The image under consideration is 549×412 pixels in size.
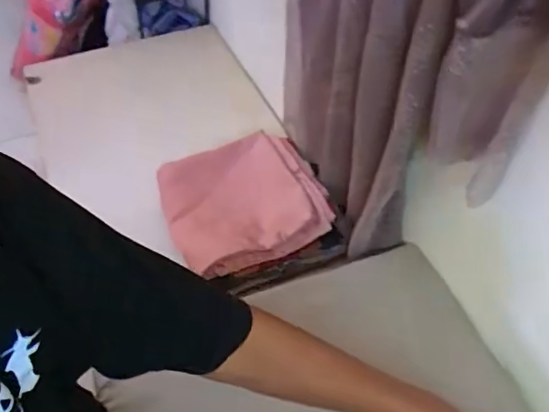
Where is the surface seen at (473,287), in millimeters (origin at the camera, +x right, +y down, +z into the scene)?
(269, 111, 708)

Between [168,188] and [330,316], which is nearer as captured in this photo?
[330,316]

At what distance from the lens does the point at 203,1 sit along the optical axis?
127.6cm

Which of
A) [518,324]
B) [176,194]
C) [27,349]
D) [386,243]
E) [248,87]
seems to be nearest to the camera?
[27,349]

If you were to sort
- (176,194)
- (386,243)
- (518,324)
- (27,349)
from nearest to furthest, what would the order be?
(27,349) < (518,324) < (386,243) < (176,194)

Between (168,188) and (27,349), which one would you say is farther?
(168,188)

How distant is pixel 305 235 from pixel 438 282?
0.215 meters

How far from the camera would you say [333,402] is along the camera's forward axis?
454 millimetres

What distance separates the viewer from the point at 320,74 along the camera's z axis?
2.648 ft

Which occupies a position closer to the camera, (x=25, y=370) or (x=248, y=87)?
(x=25, y=370)

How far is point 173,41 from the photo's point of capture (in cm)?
127.7

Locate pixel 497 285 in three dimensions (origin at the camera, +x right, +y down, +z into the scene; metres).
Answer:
(0.290, 0.104, 0.683)

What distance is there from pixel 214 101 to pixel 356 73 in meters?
0.599

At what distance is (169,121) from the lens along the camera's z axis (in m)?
1.365

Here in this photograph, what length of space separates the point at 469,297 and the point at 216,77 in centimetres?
80.0

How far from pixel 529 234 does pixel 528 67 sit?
240 millimetres

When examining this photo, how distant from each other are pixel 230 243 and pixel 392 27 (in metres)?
0.390

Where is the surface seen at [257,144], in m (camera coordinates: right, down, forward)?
(-0.032, -0.111, 0.916)

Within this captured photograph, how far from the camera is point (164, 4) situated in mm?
1273

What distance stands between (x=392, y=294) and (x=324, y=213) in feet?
0.598

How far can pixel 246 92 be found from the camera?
121.8cm

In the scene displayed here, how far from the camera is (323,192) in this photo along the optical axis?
0.854 metres

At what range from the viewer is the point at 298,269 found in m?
0.845
